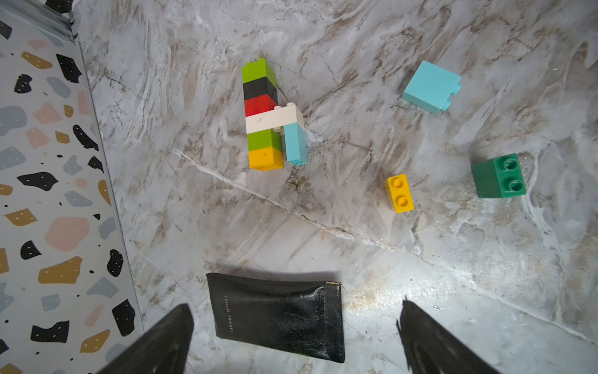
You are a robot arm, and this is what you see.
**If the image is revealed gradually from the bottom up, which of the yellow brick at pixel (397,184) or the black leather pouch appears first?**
the black leather pouch

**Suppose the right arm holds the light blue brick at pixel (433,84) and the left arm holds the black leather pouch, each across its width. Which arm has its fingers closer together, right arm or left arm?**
right arm

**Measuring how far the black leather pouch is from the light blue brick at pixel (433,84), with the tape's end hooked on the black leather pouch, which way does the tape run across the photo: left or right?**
right

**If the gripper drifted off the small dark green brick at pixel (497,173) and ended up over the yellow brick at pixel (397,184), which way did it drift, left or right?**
left

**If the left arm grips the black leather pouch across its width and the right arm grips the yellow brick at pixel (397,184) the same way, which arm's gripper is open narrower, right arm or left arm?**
right arm

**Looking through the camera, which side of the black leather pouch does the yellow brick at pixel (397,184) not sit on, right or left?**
left

